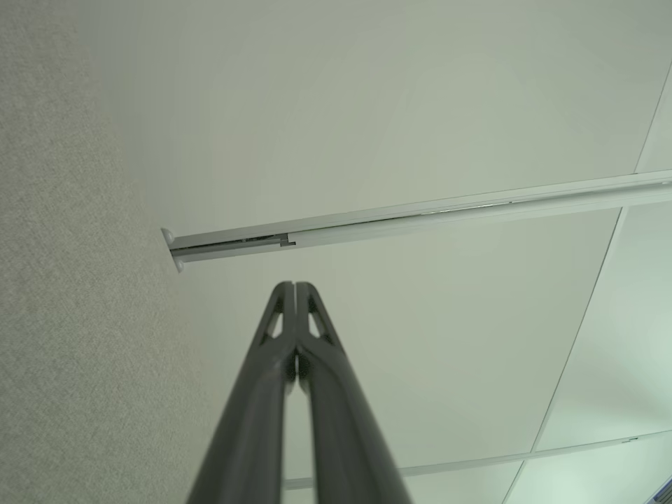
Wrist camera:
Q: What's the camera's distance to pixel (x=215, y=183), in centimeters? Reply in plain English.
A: 69.2 cm.
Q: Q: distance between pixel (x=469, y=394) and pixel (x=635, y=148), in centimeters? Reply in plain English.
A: Somewhere around 79.4 cm.
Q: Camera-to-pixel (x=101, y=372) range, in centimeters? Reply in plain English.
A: Close to 22.1 cm.
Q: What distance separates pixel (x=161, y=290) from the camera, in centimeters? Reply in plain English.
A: Roughly 35.4 cm.
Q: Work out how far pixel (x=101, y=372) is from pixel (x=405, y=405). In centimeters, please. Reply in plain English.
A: Close to 105.9 cm.
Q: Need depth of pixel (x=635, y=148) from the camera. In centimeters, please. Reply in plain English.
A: I'd say 78.4 cm.
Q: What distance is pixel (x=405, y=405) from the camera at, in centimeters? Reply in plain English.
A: Pixel (x=405, y=405) sits about 111.4 cm away.
